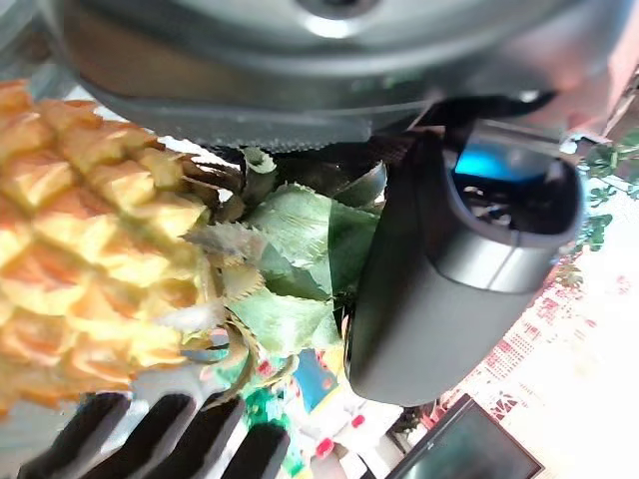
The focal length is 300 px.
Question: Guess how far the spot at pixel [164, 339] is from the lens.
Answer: About 8.9cm.

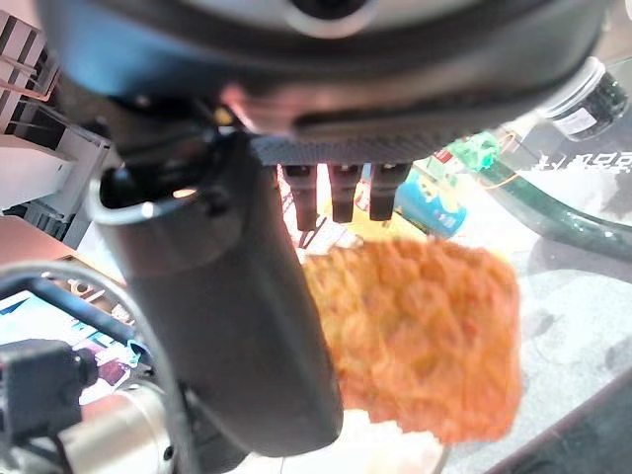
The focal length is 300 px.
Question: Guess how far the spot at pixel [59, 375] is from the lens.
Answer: About 20.5cm.

